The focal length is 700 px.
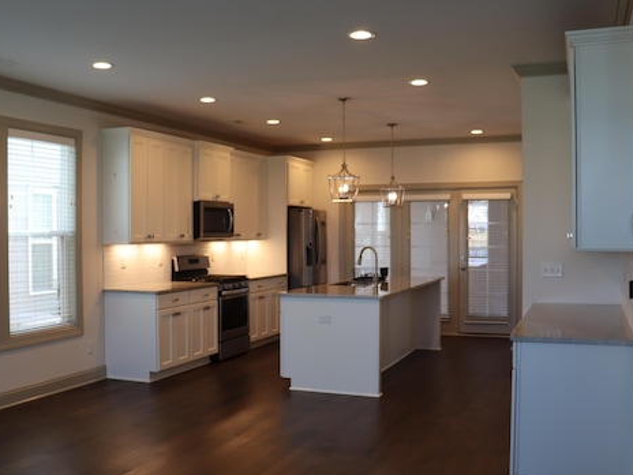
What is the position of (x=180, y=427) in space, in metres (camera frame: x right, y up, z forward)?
(-0.98, -1.37, 5.03)

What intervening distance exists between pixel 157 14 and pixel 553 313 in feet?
10.2

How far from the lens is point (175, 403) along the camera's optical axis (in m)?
5.77

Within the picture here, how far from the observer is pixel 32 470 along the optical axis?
409 cm

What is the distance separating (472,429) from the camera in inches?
199

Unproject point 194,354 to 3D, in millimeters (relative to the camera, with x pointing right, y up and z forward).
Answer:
(-1247, -1191, 7142)

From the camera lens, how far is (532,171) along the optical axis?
5.33 meters

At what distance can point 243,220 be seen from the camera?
29.0 feet

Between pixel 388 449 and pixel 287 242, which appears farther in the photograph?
pixel 287 242

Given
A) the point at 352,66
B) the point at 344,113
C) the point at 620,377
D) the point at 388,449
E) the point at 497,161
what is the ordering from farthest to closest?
the point at 497,161 → the point at 344,113 → the point at 352,66 → the point at 388,449 → the point at 620,377

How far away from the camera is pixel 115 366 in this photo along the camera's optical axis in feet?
22.1

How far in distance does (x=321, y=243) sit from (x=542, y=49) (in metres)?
5.19

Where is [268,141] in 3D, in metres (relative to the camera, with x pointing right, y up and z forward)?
(-0.67, 1.33, 9.77)

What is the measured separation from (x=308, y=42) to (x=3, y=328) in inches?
131

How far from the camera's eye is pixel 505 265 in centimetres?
931

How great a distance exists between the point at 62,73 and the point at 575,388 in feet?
14.3

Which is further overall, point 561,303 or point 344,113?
point 344,113

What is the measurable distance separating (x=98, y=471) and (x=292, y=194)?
5.80 m

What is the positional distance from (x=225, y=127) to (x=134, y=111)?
1.51m

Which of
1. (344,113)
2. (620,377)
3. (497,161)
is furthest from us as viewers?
(497,161)

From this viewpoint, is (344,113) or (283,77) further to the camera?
(344,113)

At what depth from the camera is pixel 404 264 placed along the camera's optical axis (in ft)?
31.9

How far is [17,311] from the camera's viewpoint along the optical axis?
5795 millimetres
